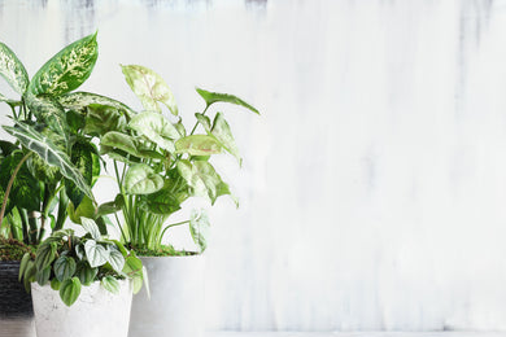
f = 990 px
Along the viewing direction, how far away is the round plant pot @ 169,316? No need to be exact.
The estimated depth of the round plant pot @ 169,316 from the camera is 1.4 m.
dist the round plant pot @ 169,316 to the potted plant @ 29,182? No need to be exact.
The 3D distance between the round plant pot @ 169,316 and the potted plant @ 29,182 comes to 0.3 m.
